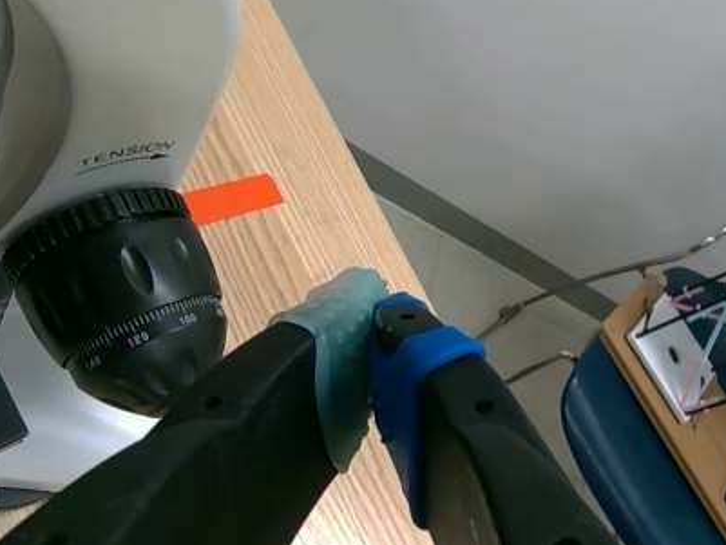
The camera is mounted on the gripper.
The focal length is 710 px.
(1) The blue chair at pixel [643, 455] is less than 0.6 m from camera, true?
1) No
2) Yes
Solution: 1) No
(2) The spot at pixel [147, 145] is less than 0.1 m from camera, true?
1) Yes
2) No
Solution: 2) No
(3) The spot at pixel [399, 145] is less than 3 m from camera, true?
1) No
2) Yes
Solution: 2) Yes
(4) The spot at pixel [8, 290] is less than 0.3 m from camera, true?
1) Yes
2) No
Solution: 1) Yes
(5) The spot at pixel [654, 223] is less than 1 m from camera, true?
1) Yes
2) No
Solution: 2) No
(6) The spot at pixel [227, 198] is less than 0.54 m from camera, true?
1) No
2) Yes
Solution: 2) Yes
